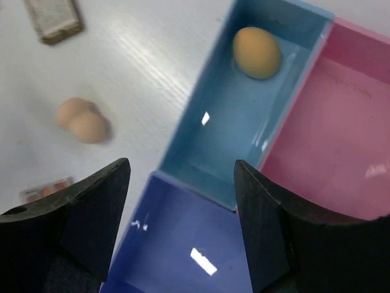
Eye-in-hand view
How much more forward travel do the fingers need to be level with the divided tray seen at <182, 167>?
5.8cm
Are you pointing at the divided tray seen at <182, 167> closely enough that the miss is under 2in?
no
